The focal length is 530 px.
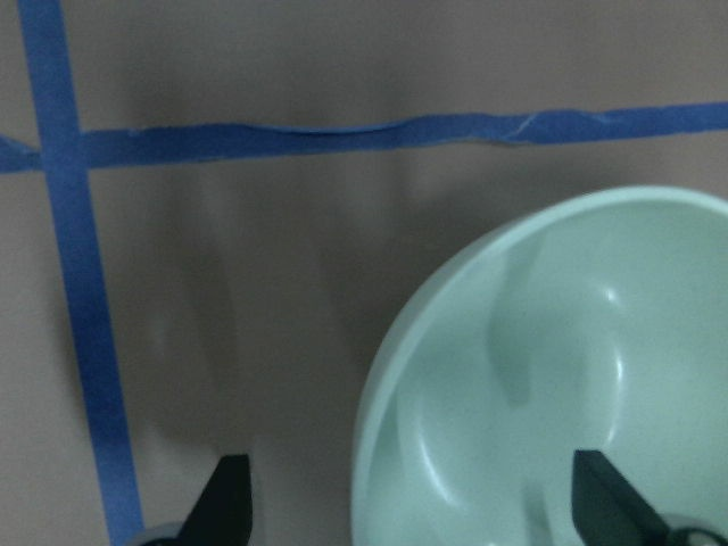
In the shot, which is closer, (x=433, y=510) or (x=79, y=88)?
(x=79, y=88)

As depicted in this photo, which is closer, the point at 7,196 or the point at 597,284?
the point at 7,196

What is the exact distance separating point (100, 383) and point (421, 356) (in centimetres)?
9.2

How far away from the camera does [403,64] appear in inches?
6.18

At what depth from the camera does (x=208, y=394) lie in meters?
0.157

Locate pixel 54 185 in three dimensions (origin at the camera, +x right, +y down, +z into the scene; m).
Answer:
(-0.083, -0.024, 0.140)

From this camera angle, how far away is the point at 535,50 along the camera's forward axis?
166mm

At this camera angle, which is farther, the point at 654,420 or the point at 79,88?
the point at 654,420

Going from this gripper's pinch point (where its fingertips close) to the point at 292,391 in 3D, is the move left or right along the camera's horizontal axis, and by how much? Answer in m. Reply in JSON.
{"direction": "left", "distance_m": 0.035}

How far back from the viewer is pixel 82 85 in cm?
13.8

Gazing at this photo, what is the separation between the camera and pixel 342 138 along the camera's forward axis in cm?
15.6

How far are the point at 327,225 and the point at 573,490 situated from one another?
10.2cm

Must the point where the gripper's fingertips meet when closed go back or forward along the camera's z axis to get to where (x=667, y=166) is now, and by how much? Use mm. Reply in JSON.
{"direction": "forward", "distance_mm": 24}

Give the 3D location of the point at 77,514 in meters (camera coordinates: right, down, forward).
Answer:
(-0.084, 0.070, 0.153)

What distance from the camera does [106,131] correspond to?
5.54 inches

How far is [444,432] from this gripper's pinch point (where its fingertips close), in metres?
0.015

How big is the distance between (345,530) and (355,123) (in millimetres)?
131

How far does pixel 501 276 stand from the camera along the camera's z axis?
15.7cm

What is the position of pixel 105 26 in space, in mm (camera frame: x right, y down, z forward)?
(-68, -65, 137)

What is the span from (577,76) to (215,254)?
0.419ft

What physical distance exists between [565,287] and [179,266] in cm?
11.6

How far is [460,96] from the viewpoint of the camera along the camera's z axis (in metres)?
0.163

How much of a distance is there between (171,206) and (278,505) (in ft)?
0.321

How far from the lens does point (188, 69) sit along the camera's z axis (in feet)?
0.470

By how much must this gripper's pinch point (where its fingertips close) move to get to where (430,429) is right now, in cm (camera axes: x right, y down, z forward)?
(0.7, -1.0, 0.4)
